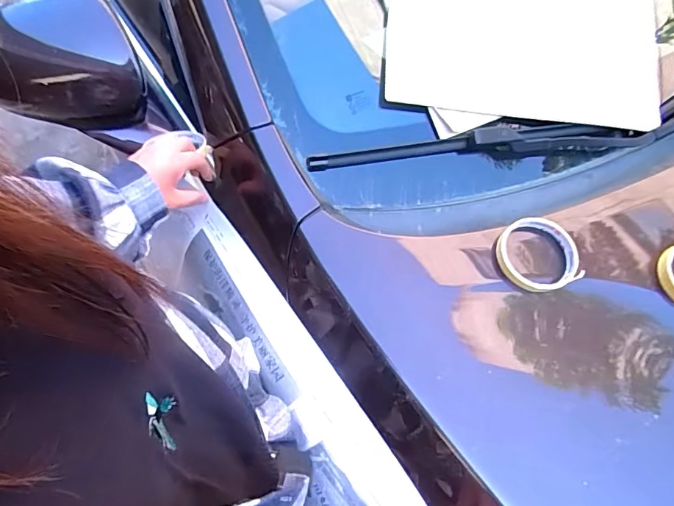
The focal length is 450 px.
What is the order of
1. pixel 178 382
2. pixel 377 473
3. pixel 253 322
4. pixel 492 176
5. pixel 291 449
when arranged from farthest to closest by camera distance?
1. pixel 492 176
2. pixel 253 322
3. pixel 377 473
4. pixel 291 449
5. pixel 178 382

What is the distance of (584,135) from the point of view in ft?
2.058

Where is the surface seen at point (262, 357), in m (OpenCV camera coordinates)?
(-0.091, 0.126, 0.534)

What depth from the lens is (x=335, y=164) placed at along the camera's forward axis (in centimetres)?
56.5

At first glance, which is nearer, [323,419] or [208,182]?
[323,419]

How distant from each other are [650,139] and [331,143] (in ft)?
1.429

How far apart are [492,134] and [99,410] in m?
0.542

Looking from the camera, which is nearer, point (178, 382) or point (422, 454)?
point (178, 382)

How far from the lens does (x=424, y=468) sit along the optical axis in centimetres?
48.1

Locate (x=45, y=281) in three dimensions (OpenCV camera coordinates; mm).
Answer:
(-103, 10, 149)

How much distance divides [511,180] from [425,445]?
0.356 m

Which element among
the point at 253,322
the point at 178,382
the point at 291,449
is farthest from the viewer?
the point at 253,322

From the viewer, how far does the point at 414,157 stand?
590 millimetres

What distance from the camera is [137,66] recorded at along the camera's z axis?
1.961 feet

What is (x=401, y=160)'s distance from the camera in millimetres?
588

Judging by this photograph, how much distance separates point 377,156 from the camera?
0.574 metres

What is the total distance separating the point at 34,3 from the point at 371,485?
2.421 ft

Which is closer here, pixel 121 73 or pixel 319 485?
pixel 319 485

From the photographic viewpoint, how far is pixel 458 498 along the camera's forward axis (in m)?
0.469

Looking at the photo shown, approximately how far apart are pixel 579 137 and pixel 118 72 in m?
0.635

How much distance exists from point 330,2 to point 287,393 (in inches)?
61.47

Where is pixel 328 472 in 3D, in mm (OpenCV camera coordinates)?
(-10, 245, 498)

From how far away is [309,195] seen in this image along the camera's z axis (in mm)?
530
